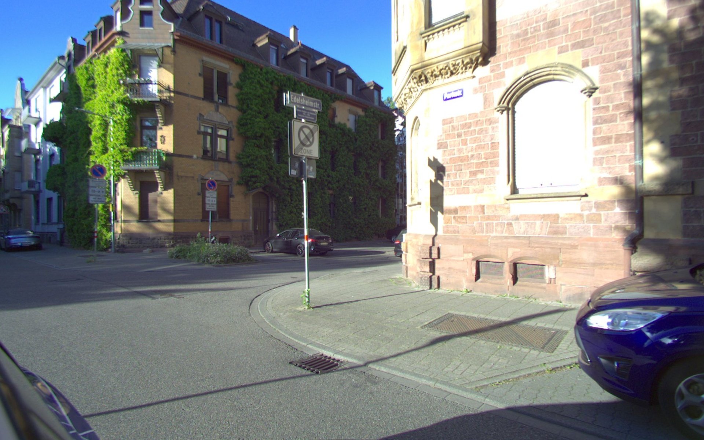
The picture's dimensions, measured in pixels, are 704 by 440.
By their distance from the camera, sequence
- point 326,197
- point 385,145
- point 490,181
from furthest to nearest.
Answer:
point 385,145 > point 326,197 > point 490,181

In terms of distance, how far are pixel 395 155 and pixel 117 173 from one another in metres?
22.4

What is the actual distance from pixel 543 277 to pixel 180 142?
1921 cm

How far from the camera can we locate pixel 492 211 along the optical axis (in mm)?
6999

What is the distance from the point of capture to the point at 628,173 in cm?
566

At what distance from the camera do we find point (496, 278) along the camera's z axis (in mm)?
7000

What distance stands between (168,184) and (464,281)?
1755 cm

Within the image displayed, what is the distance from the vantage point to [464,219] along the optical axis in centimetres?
740

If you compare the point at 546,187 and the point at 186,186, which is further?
the point at 186,186

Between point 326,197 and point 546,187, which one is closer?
point 546,187

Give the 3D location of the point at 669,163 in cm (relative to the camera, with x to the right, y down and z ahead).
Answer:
(459, -76, 519)

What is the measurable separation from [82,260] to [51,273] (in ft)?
16.6

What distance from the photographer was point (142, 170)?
62.0ft

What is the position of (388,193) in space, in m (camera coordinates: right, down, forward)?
(3.89, -2.30, 33.54)

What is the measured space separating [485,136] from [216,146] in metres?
18.0

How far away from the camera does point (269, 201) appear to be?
2453 centimetres

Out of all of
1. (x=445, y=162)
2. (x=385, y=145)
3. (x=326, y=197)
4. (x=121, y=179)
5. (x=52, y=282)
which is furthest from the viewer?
(x=385, y=145)

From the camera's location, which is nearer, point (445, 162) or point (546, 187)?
point (546, 187)

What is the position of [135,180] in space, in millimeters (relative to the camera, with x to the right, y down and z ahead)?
(-11323, -1972, 19665)

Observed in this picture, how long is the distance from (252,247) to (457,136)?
59.0 feet

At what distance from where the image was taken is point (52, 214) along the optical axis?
30.5 metres

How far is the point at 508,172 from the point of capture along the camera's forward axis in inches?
270

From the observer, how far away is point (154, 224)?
64.4 feet
